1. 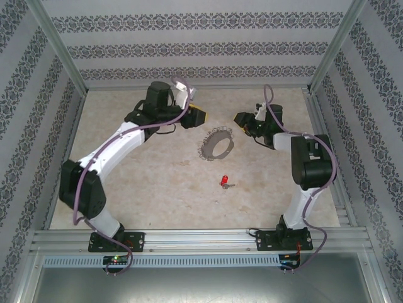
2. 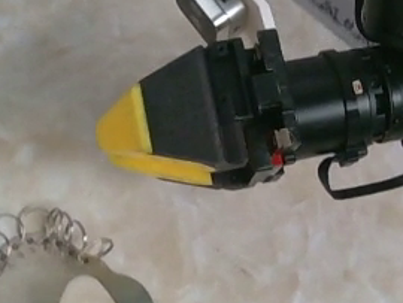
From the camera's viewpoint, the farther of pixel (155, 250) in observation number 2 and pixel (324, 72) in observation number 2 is pixel (155, 250) in observation number 2.
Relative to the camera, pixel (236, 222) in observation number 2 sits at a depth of 17.5 inches.
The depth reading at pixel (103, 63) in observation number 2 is 19.2 inches.
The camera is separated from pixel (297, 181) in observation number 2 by 19.3 inches.
